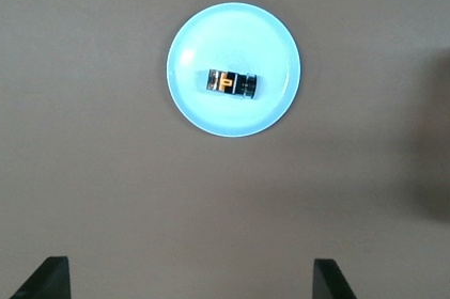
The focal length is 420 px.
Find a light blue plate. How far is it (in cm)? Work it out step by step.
Pixel: (238, 37)
Edge pixels: (233, 3), (233, 136)
Size in the image = 136 - 3 = 133 px
Physical size ≈ 18.5 cm
Distance from the camera = focal length * physical size / size in the image = 420 * 18.5 / 133 = 58.4 cm
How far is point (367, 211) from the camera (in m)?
0.614
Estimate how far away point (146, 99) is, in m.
0.603
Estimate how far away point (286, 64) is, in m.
0.584
